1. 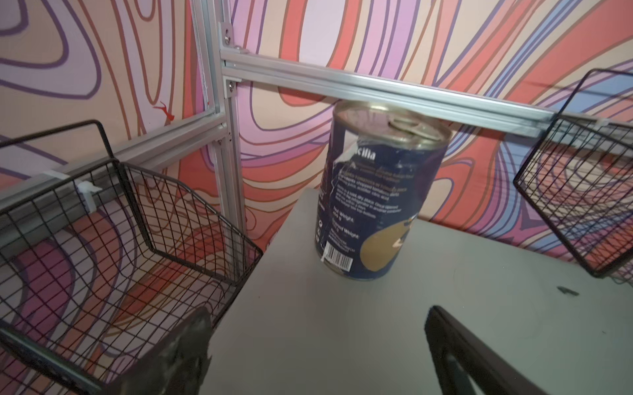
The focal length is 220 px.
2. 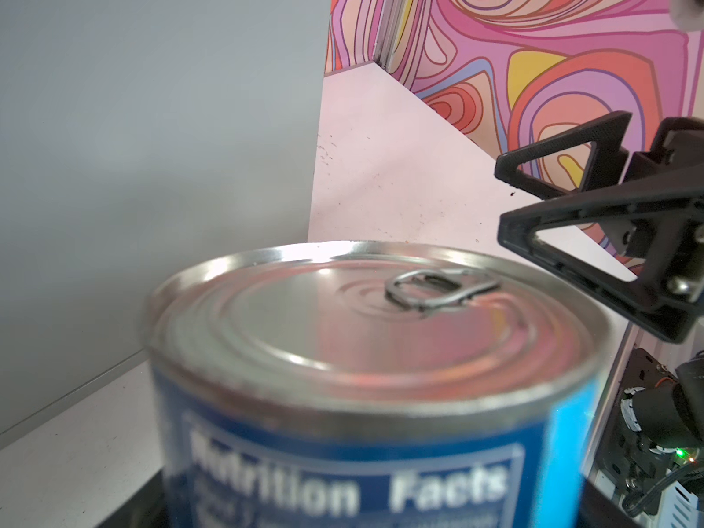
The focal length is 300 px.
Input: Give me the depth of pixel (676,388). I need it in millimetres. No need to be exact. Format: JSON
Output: {"result_mm": 325}
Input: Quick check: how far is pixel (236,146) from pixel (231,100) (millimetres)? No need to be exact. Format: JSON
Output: {"result_mm": 30}
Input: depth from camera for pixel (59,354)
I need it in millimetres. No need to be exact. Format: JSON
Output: {"result_mm": 230}
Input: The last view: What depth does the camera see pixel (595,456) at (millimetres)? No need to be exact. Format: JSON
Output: {"result_mm": 345}
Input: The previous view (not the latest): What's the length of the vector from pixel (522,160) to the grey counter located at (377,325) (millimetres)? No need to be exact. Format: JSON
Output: {"result_mm": 341}
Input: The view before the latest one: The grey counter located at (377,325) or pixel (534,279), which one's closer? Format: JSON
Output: {"result": "grey counter located at (377,325)"}
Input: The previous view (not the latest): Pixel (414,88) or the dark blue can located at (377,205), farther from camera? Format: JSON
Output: {"result": "pixel (414,88)"}
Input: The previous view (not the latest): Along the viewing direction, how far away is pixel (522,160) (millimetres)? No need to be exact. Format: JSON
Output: {"result_mm": 322}
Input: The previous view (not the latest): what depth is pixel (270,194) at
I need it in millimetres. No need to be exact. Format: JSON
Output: {"result_mm": 459}
